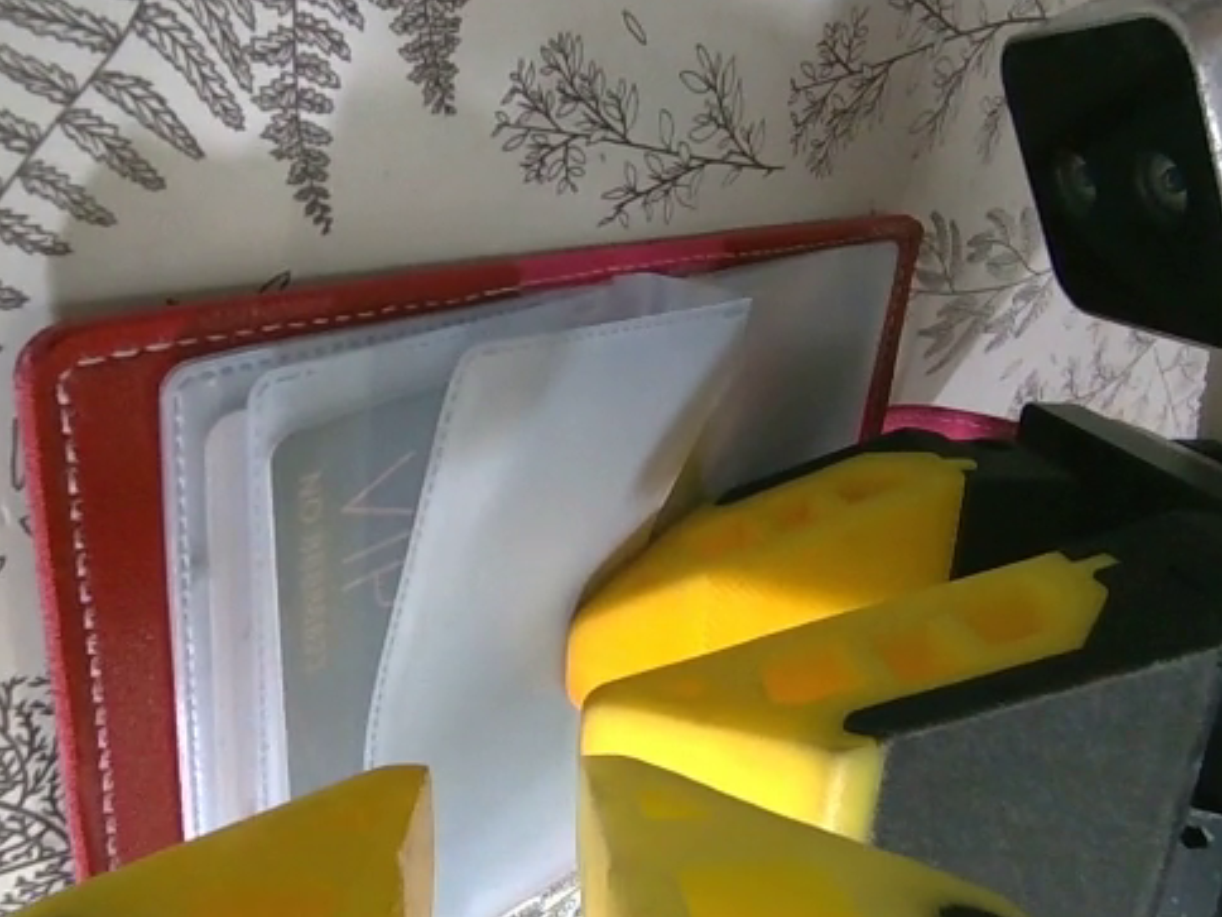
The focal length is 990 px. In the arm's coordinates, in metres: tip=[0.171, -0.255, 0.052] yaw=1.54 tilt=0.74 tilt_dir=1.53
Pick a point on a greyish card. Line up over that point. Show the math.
Greyish card: at (334, 587)
Spot straight below the gripper: (313, 649)
Offset right in the picture ≈ 0.004 m
Offset up in the picture ≈ 0.008 m
Picture right, in the arm's axes = (cos(yaw), sin(yaw)) = (cos(1.54), sin(1.54)) = (0.031, 1.000)
Picture up, in the arm's axes = (-sin(yaw), cos(yaw)) = (-1.000, 0.031)
Move = offset right · picture right + offset up · picture up = 0.004 · (0.031, 1.000) + 0.008 · (-1.000, 0.031) = (-0.008, 0.004) m
Target = tip + move = (0.171, -0.255) + (-0.008, 0.004) = (0.163, -0.251) m
Length of the move = √((-0.008)² + 0.004²) = 0.009 m
Lined up already (within 0.02 m)? 0.009 < 0.02, so yes
